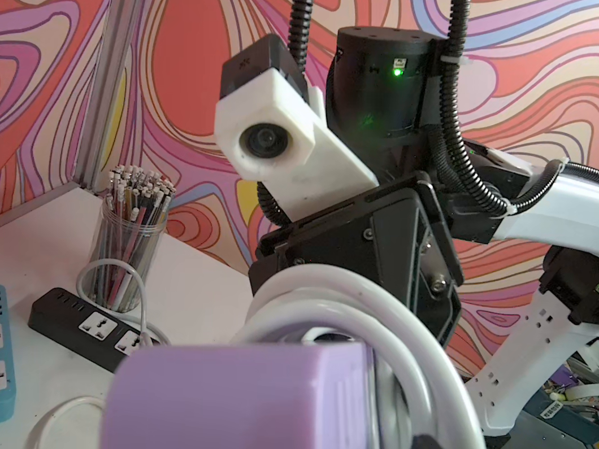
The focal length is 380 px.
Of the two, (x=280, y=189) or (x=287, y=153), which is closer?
(x=287, y=153)

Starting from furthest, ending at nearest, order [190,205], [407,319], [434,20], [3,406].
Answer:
[190,205]
[434,20]
[3,406]
[407,319]

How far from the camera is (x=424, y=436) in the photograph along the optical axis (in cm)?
8.6

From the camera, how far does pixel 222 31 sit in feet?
2.24

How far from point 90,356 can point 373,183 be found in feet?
1.45

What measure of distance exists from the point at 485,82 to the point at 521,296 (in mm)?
416

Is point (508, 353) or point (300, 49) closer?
point (300, 49)

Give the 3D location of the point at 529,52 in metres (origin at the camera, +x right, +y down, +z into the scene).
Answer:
(0.373, -0.259, 0.633)

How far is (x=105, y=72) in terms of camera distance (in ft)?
2.34

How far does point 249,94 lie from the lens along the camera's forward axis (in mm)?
151

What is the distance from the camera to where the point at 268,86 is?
146 mm

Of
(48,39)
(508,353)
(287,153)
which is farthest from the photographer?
(48,39)

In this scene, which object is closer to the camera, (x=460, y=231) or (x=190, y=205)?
(x=460, y=231)

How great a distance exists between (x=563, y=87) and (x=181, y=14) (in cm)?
65.9

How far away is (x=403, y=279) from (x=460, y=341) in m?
0.79

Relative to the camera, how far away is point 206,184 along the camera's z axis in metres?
0.78

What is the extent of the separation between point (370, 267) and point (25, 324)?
492mm

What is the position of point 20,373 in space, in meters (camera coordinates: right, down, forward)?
(-0.318, 0.159, 0.420)

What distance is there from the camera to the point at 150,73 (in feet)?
2.37

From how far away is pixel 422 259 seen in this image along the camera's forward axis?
17.6 centimetres

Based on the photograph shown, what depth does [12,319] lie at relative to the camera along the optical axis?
0.47m

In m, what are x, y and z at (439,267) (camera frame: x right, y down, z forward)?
(0.067, 0.020, 0.182)

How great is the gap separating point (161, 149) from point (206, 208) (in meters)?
0.14
